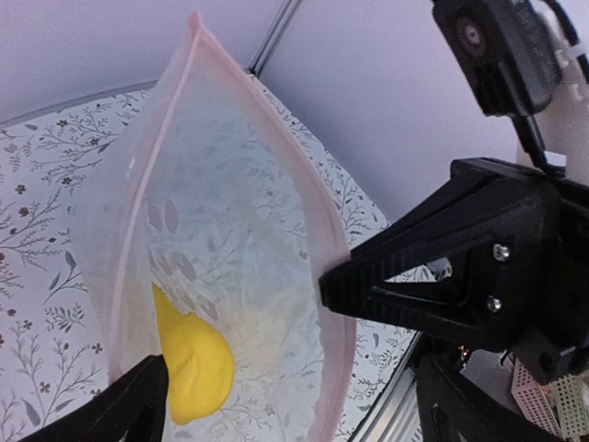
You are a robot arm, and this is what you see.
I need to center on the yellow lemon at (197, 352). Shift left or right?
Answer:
The answer is left.
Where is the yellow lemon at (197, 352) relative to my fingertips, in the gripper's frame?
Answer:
The gripper should go 6.7 centimeters left, 8.6 centimeters down and 7.8 centimeters forward.
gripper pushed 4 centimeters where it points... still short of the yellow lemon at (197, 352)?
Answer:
yes
